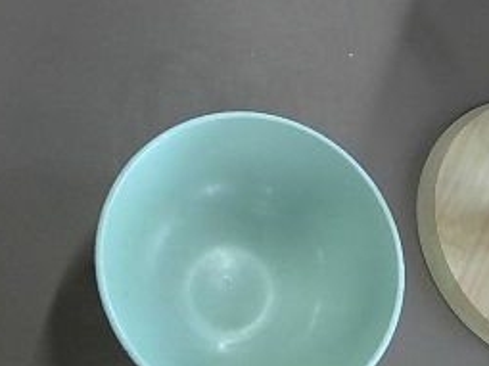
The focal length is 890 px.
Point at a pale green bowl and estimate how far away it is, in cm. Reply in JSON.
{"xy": [248, 261], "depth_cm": 42.0}
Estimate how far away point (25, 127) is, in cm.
42.7
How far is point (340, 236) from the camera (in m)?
0.409
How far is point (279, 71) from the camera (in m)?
0.473
